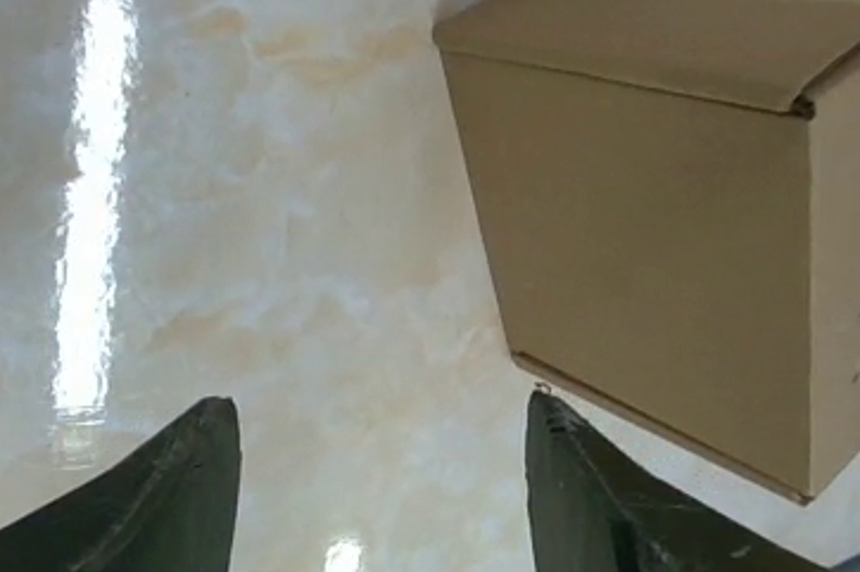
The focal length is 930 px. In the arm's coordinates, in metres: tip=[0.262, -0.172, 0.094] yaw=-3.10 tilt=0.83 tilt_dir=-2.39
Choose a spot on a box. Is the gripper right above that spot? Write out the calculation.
Box: pixel (704, 207)
Going straight down, the gripper lands at: (149, 287)
Gap right in the picture ≈ 0.090 m
Gap up in the picture ≈ 0.019 m
Picture right, in the arm's axes = (cos(yaw), sin(yaw)) = (cos(-3.10), sin(-3.10)) = (-0.999, -0.042)
Picture up, in the arm's axes = (-sin(yaw), cos(yaw)) = (0.042, -0.999)
Move = gap right * picture right + gap up * picture up = 0.090 * (-0.999, -0.042) + 0.019 * (0.042, -0.999) = (-0.089, -0.023) m
Target = tip + move = (0.262, -0.172) + (-0.089, -0.023) = (0.173, -0.195) m
Distance to move = sqrt((-0.089)^2 + (-0.023)^2) = 0.092 m
Lined up (within 0.02 m)? 0.092 >= 0.02, so no
